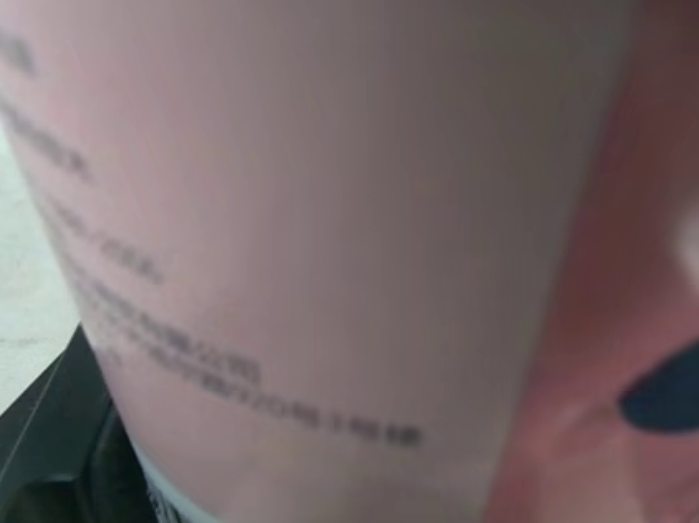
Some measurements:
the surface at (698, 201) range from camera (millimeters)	40
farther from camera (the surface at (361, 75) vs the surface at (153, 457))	surface at (153, 457)
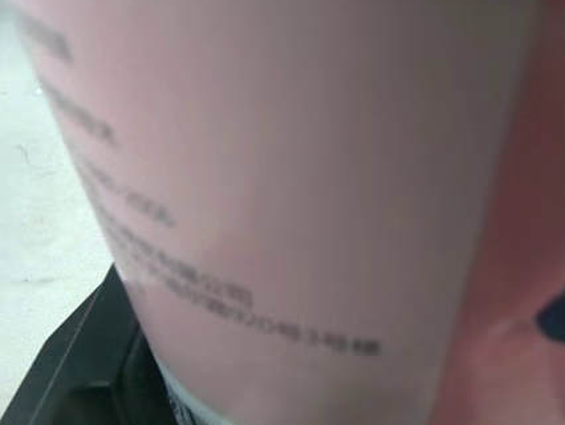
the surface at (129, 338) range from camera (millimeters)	63
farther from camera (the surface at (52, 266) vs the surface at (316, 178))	surface at (52, 266)
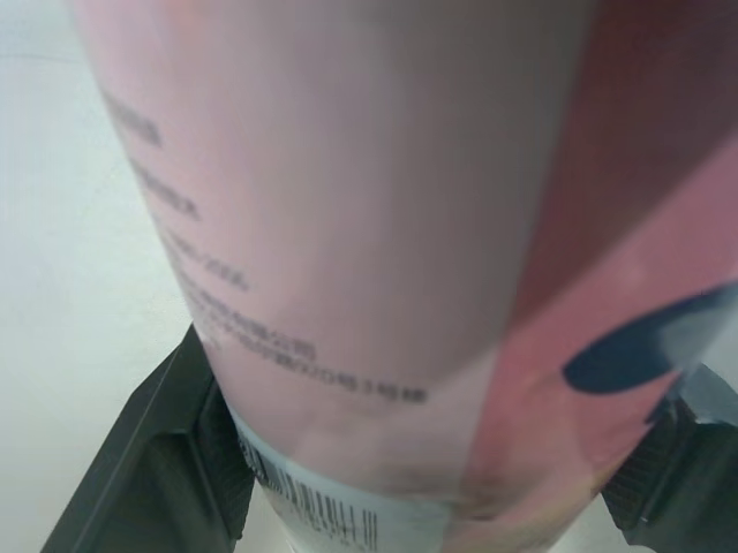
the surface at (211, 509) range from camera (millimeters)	64
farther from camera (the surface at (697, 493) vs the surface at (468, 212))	surface at (697, 493)
